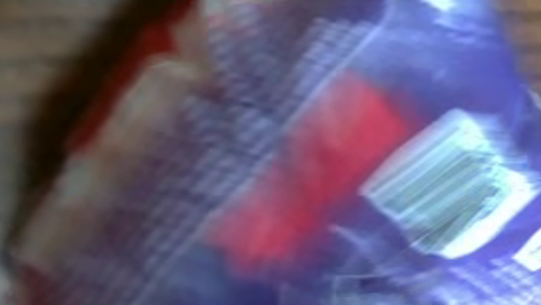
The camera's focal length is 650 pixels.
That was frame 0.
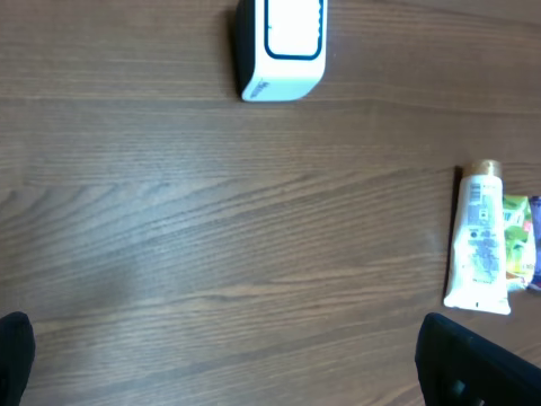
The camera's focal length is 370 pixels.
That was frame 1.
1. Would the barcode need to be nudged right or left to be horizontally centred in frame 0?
Left
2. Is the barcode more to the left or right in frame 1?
Right
